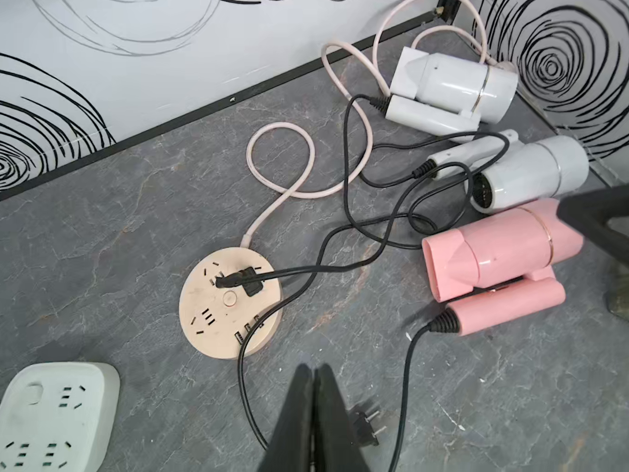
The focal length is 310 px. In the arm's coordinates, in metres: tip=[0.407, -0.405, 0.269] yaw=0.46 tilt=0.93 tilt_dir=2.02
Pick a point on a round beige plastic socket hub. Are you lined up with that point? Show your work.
Round beige plastic socket hub: pixel (221, 314)
Going straight down, the gripper lands at: (310, 368)
Offset right in the image ≈ -0.095 m
Offset up in the image ≈ 0.048 m
Image right, in the arm's axes = (cos(yaw), sin(yaw)) = (cos(0.46), sin(0.46)) = (0.896, 0.444)
Image up, in the arm's axes = (-sin(yaw), cos(yaw)) = (-0.444, 0.896)
Move = offset right * image right + offset up * image up = -0.095 * (0.896, 0.444) + 0.048 * (-0.444, 0.896) = (-0.106, 0.001) m
New position = tip + move = (0.407, -0.405) + (-0.106, 0.001) = (0.301, -0.404) m
Distance to move = sqrt((-0.106)^2 + 0.001^2) = 0.106 m
Lined up (within 0.02 m)? 0.106 >= 0.02, so no
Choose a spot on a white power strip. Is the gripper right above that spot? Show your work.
White power strip: pixel (52, 424)
Going straight down, the gripper lands at: (310, 368)
Offset right in the image ≈ -0.240 m
Offset up in the image ≈ -0.044 m
Image right, in the arm's axes = (cos(yaw), sin(yaw)) = (cos(0.46), sin(0.46)) = (0.896, 0.444)
Image up, in the arm's axes = (-sin(yaw), cos(yaw)) = (-0.444, 0.896)
Move = offset right * image right + offset up * image up = -0.240 * (0.896, 0.444) + (-0.044) * (-0.444, 0.896) = (-0.196, -0.146) m
New position = tip + move = (0.407, -0.405) + (-0.196, -0.146) = (0.211, -0.551) m
Distance to move = sqrt((-0.196)^2 + (-0.146)^2) = 0.244 m
Lined up (within 0.02 m)? 0.244 >= 0.02, so no
